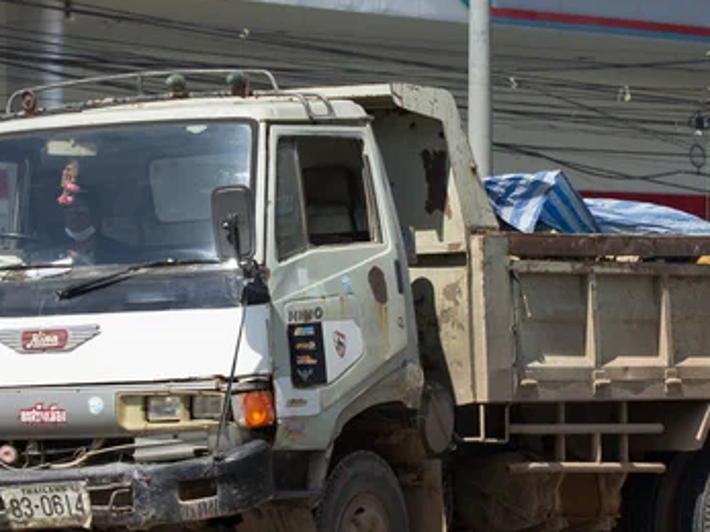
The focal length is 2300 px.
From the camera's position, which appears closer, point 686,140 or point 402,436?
point 402,436

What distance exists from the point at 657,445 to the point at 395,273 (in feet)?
7.65

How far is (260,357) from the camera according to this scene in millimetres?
9837

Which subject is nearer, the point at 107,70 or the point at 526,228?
the point at 526,228

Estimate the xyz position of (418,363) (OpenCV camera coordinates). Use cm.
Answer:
(30, 46, 1091)

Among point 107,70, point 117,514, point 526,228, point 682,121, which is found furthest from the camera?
point 682,121

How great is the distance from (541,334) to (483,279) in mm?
576

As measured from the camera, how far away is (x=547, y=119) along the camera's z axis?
1597 inches

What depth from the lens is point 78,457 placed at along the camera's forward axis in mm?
10067

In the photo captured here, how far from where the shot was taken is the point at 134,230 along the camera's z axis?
10.3m

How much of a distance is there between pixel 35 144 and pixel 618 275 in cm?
314

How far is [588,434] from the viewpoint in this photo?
39.1 ft

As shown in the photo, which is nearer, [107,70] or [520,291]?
[520,291]

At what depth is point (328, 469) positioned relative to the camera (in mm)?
10490

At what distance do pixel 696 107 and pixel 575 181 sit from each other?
268cm

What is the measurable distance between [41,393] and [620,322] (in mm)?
3372

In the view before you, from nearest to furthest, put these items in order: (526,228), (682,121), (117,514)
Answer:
(117,514)
(526,228)
(682,121)

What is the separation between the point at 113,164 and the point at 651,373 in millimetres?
3236

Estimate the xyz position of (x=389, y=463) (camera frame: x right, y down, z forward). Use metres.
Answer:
(0.17, 0.96, 11.13)

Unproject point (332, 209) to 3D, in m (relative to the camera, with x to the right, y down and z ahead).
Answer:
(-0.11, -0.26, 10.74)

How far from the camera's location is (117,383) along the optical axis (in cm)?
989

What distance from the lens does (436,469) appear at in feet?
36.6

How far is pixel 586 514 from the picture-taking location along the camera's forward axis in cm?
1225
